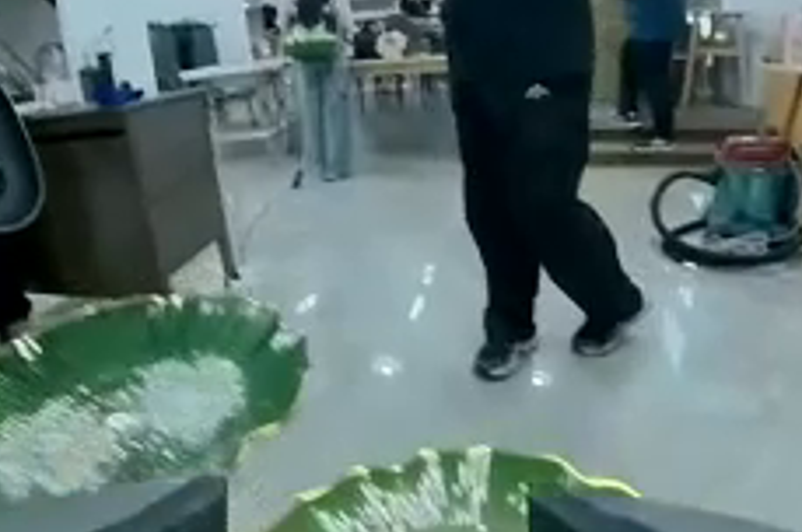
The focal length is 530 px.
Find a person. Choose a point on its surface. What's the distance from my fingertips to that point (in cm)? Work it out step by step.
Where the fingertips would meet: at (339, 470), depth ~ 10.7 cm
Person: at (520, 26), depth ~ 103.5 cm
Forward = object depth - fingertip depth = 103.5 - 10.7 = 92.8 cm
Right of the fingertips ~ 31.1 cm
Down from the fingertips ~ -45.8 cm
Distance = sqrt(forward**2 + right**2 + down**2) = sqrt(92.8**2 + 31.1**2 + (-45.8)**2) = 108.1 cm
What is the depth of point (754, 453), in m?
0.960
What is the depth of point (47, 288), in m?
1.723
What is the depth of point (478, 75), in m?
1.131
